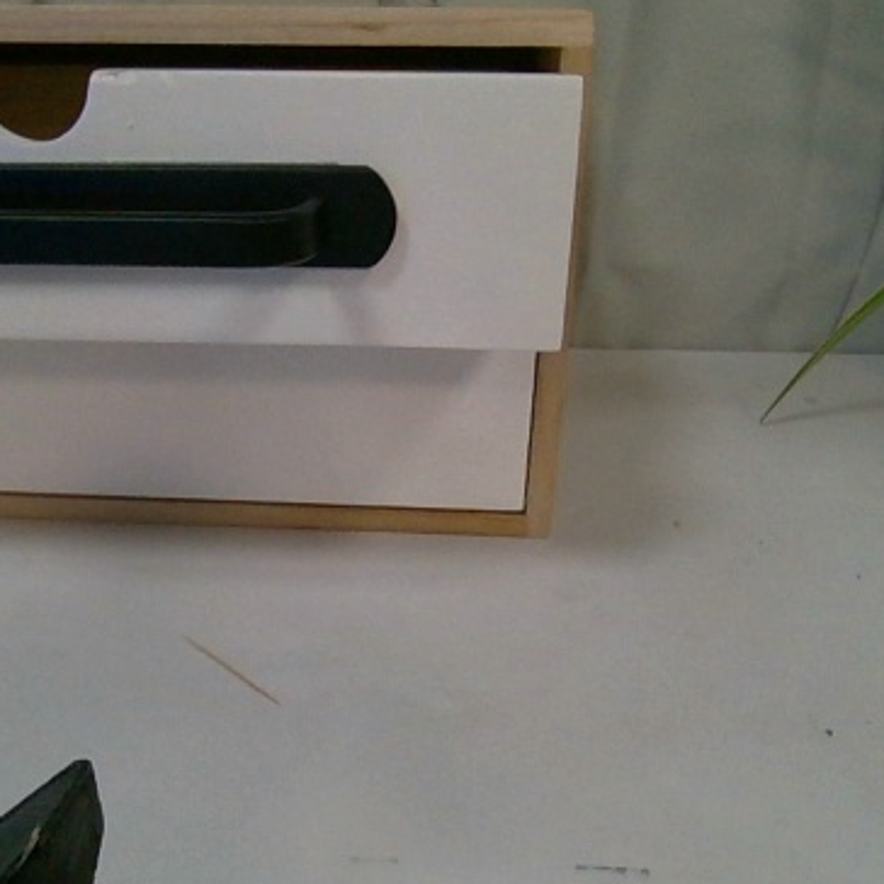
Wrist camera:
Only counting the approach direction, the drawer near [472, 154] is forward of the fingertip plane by 22.0 centimeters.
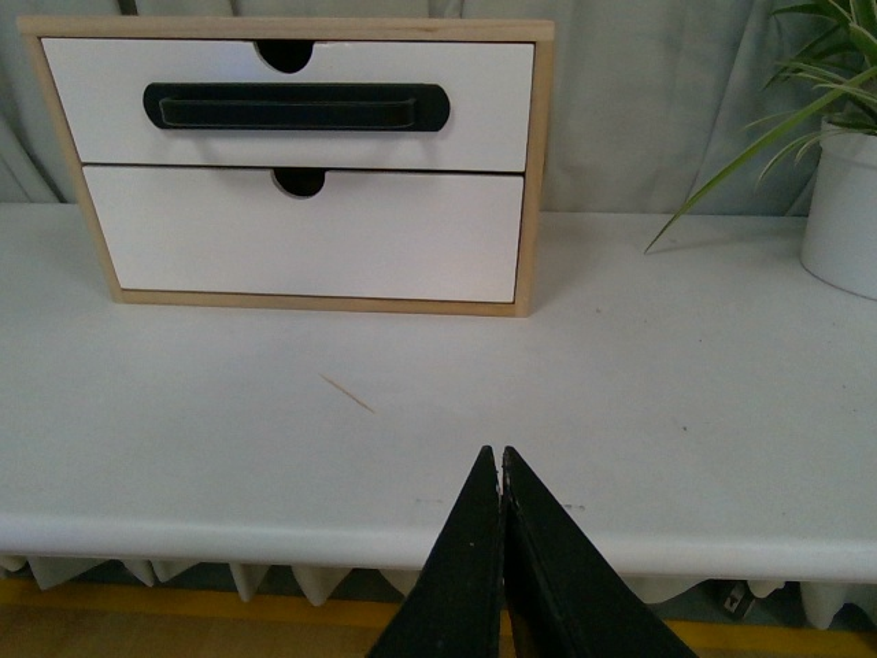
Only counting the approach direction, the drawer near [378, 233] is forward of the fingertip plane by 31.3 centimeters.
